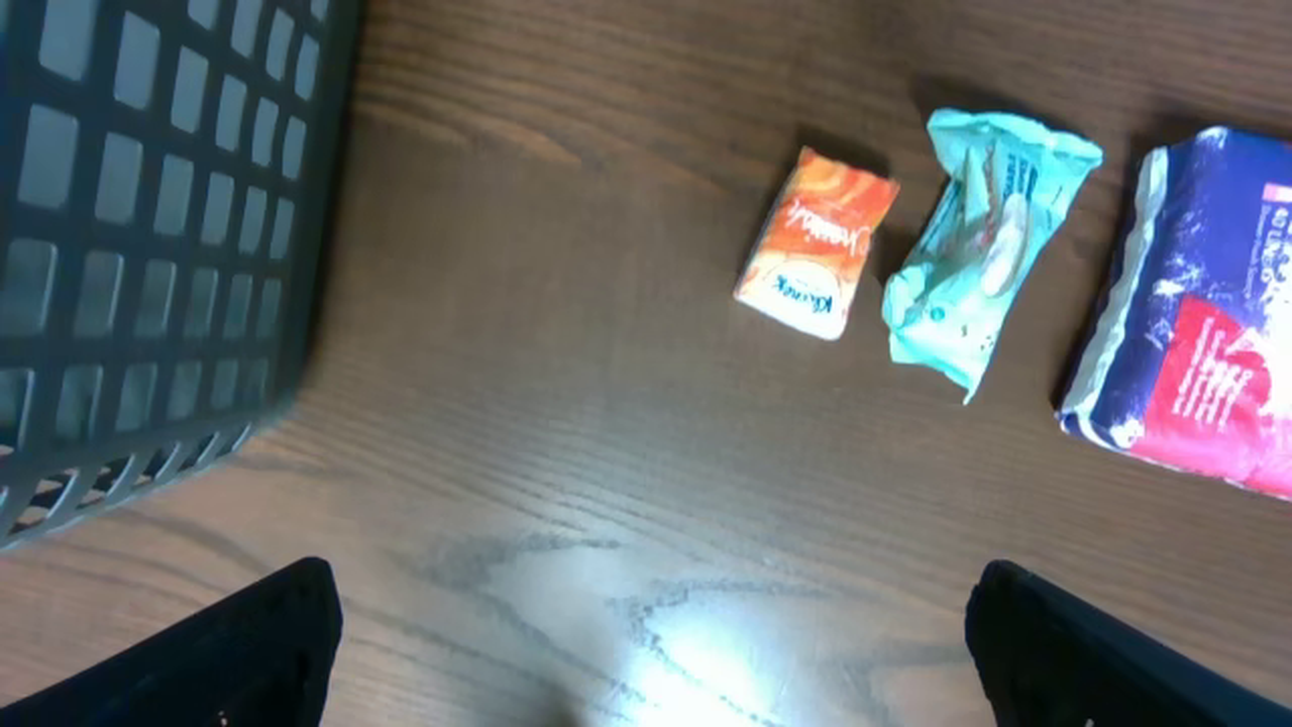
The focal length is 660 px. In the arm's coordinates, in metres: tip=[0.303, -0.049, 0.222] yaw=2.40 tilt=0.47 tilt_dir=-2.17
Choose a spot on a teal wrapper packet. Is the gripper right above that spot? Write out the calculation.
Teal wrapper packet: at (1016, 164)
Where the gripper would land: (682, 435)
Error right in the image ~ 0.138 m
Error up in the image ~ 0.120 m
Image right, in the arm's axes = (cos(yaw), sin(yaw)) = (cos(2.40), sin(2.40)) = (-0.737, 0.675)
Image up, in the arm's axes = (-sin(yaw), cos(yaw)) = (-0.675, -0.737)
Move = error right * image right + error up * image up = 0.138 * (-0.737, 0.675) + 0.120 * (-0.675, -0.737) = (-0.183, 0.005) m
New position = tip + move = (0.303, -0.049) + (-0.183, 0.005) = (0.120, -0.044) m
Distance to move = sqrt((-0.183)**2 + 0.005**2) = 0.183 m
Lined up (within 0.02 m)? 0.183 >= 0.02, so no
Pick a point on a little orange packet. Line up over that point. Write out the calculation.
Little orange packet: at (800, 279)
Where the gripper would land: (682, 435)
Error right in the image ~ 0.051 m
Error up in the image ~ 0.073 m
Image right, in the arm's axes = (cos(yaw), sin(yaw)) = (cos(2.40), sin(2.40)) = (-0.737, 0.675)
Image up, in the arm's axes = (-sin(yaw), cos(yaw)) = (-0.675, -0.737)
Move = error right * image right + error up * image up = 0.051 * (-0.737, 0.675) + 0.073 * (-0.675, -0.737) = (-0.087, -0.019) m
New position = tip + move = (0.303, -0.049) + (-0.087, -0.019) = (0.216, -0.068) m
Distance to move = sqrt((-0.087)**2 + (-0.019)**2) = 0.089 m
Lined up before the move (within 0.02 m)? 0.089 >= 0.02, so no
